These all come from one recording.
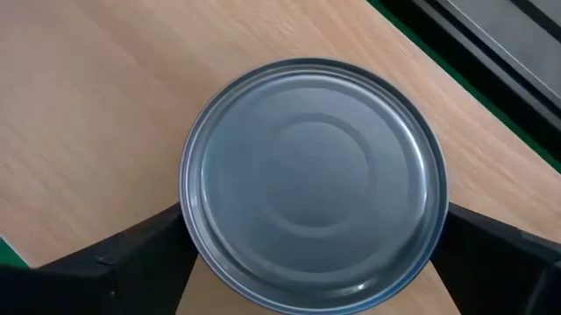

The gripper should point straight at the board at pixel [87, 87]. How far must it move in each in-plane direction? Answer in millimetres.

102 left, 41 up

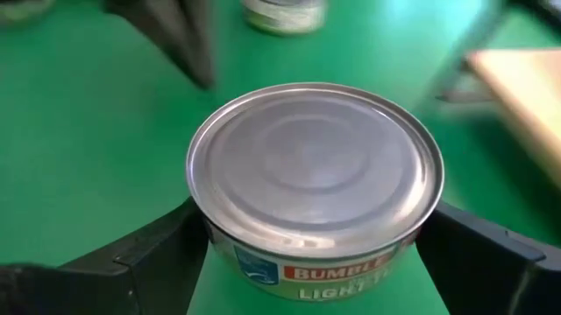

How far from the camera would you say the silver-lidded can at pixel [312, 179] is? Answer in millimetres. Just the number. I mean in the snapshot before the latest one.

90

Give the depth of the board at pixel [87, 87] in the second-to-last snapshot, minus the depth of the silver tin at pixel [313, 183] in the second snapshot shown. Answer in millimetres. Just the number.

44

